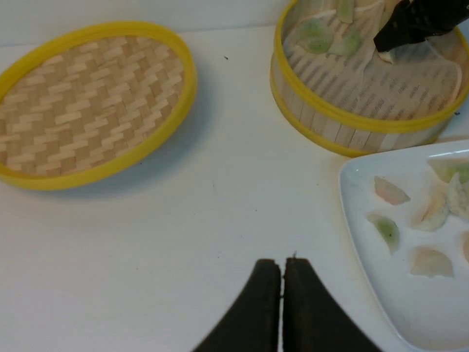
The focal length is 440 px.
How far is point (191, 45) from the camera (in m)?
0.643
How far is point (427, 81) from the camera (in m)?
0.611
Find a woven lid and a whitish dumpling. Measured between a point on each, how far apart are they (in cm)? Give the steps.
Woven lid: pixel (82, 109), depth: about 54.1 cm
Whitish dumpling: pixel (432, 265), depth: about 49.6 cm
Difference in the image plane: about 44.9 cm
Depth difference = 54.1 - 49.6 = 4.5 cm
Straight-line distance = sqrt(difference in the image plane^2 + depth difference^2) = sqrt(44.9^2 + 4.5^2) = 45.1 cm
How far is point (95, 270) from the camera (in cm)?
45.9
